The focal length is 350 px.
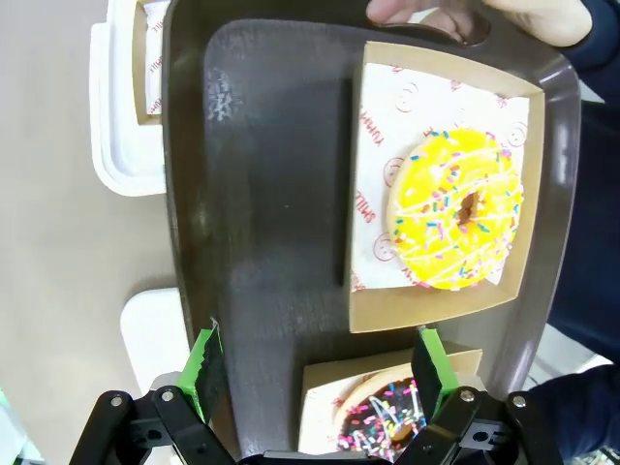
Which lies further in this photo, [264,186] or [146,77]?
[146,77]

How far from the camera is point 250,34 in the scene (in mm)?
154

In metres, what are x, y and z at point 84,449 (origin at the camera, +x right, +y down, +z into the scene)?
(-0.062, 0.057, 0.069)

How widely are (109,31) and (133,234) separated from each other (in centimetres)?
21.5

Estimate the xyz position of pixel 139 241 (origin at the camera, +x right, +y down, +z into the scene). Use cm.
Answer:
(-18.6, 0.1, 35.0)

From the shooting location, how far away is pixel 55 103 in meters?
0.28

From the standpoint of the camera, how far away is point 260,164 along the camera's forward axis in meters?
0.18

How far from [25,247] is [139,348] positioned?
7.10 inches

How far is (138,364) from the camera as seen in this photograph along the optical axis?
1.187 feet

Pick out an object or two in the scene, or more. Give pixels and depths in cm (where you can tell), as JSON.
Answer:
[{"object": "chocolate donut", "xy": [387, 418]}, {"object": "dark tray", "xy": [263, 173], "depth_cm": 17.9}, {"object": "yellow donut", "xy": [456, 208]}]

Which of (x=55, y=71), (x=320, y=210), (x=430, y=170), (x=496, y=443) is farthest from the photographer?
(x=55, y=71)

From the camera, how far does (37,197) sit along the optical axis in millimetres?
297

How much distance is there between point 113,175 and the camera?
299 millimetres

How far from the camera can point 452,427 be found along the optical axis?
8.3 cm

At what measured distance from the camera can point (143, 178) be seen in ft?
1.02

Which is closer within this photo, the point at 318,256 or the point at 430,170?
the point at 430,170

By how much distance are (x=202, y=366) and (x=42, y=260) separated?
1.095 feet

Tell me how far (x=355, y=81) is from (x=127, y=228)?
28.6 centimetres
